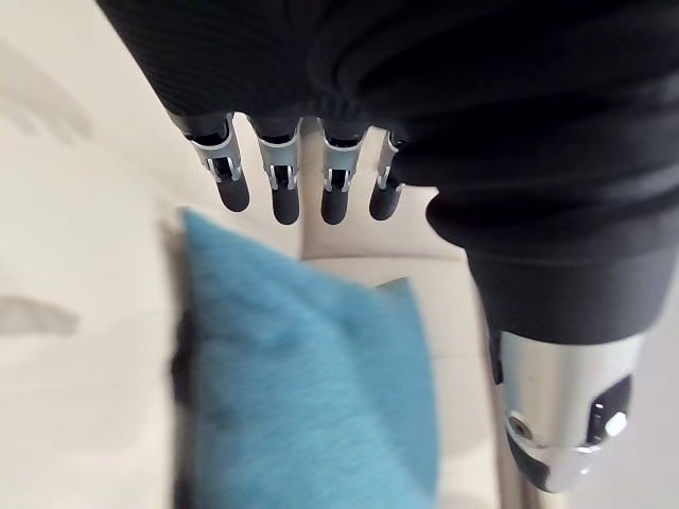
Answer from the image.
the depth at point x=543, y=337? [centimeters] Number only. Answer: 6.7
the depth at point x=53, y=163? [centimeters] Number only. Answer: 19.4
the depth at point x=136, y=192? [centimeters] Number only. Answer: 23.7
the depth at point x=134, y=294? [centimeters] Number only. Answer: 22.9
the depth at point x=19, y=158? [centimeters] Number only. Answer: 18.0
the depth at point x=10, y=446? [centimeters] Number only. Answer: 16.5
